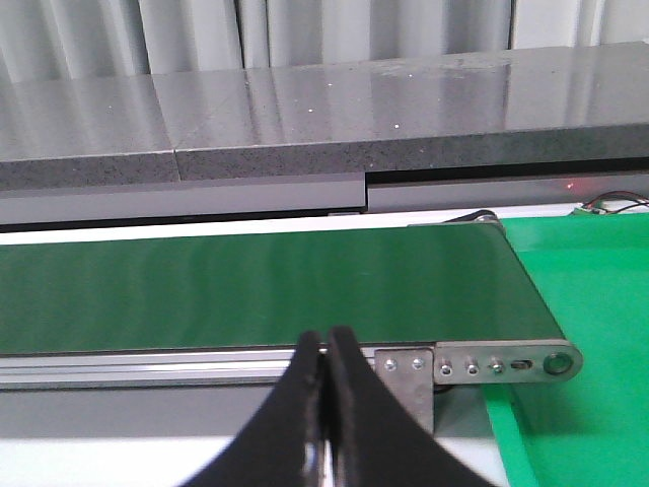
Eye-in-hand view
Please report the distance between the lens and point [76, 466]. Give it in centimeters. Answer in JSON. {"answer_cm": 31.5}
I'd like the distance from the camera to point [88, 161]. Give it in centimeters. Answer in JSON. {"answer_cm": 58.5}
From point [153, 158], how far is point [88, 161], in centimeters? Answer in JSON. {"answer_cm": 7.6}
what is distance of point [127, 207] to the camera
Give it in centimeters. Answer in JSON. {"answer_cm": 62.2}
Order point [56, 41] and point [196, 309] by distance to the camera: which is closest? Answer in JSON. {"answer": "point [196, 309]"}
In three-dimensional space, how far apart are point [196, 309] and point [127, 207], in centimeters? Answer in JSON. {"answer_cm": 33.7}
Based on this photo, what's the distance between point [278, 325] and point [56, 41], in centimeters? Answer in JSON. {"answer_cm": 114.9}
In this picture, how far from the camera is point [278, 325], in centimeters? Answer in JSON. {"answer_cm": 31.4}
